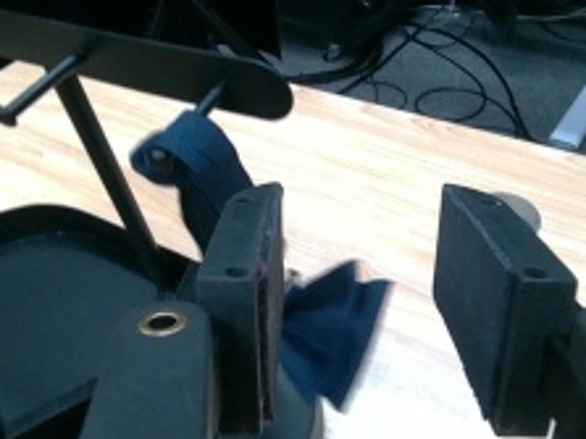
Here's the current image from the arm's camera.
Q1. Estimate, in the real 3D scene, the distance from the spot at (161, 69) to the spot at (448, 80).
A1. 152.7 centimetres

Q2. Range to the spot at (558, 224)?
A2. 36.2 centimetres

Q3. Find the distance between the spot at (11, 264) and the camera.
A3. 40.7 centimetres

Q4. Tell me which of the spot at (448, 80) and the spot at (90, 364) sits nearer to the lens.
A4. the spot at (90, 364)

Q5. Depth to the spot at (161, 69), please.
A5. 20.7 centimetres

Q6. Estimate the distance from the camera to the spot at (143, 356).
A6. 6.4 centimetres

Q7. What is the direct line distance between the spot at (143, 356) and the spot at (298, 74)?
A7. 171.3 centimetres

